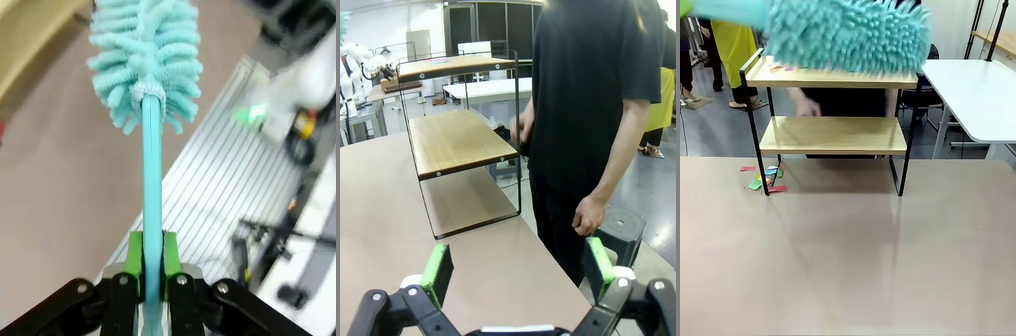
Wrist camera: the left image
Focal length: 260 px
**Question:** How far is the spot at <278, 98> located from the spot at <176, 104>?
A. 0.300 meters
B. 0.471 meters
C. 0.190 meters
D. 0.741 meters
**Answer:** D

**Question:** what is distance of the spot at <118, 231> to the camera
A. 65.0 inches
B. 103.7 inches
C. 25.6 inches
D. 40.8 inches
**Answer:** C

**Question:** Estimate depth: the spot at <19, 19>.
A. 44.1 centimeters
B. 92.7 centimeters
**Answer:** A

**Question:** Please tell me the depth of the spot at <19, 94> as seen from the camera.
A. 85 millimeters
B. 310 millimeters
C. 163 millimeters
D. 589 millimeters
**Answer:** D

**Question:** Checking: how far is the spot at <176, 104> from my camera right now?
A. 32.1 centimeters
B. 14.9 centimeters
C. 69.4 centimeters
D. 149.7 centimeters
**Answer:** B

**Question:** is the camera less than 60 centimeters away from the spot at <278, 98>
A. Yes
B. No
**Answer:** B

